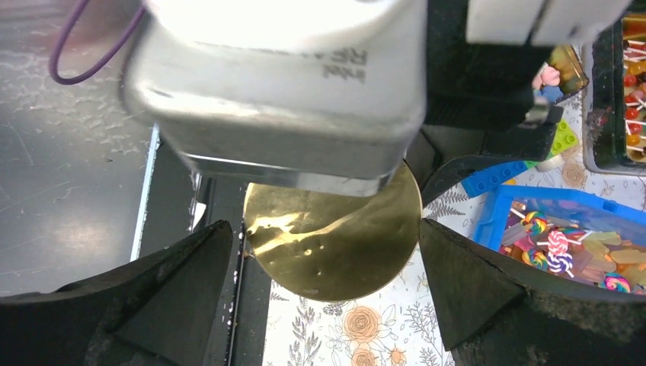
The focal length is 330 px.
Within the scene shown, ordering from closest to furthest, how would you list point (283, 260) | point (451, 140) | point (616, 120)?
1. point (451, 140)
2. point (283, 260)
3. point (616, 120)

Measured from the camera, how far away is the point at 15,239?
392 mm

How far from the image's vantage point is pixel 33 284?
0.39m

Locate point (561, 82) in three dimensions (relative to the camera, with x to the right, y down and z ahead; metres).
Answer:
(0.280, -0.124, 0.387)

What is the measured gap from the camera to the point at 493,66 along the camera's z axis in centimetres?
4.5

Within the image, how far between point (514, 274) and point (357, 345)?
332mm

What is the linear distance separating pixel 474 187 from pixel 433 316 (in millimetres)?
154

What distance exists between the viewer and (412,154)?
17.6 centimetres

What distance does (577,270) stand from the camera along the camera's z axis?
0.34 metres

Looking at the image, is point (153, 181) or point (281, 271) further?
point (153, 181)

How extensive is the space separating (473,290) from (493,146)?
45 mm

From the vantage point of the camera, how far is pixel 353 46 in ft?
0.14

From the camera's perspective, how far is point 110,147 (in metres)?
0.40

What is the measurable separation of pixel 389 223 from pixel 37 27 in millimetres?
542

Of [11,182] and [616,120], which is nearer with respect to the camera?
[616,120]

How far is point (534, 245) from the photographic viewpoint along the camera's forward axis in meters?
0.34

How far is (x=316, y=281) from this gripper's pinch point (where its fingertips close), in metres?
0.03

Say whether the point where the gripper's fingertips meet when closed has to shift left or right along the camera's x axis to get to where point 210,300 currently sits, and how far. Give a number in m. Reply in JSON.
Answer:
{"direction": "left", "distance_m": 0.043}

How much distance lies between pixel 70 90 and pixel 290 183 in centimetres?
49.1

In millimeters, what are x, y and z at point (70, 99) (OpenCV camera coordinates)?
(-325, -111, 414)

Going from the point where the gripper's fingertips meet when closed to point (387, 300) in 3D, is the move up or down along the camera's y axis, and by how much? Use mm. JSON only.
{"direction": "down", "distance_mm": 113}

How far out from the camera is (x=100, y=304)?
2.56 inches

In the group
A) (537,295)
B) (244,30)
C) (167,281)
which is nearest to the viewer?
(244,30)

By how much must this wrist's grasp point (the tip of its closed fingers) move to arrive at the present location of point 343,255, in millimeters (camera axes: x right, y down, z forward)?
(9, 14, 3)

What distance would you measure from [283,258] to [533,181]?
0.36 metres

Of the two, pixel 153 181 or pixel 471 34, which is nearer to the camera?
pixel 471 34

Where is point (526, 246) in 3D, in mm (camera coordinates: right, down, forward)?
(209, 62, 340)
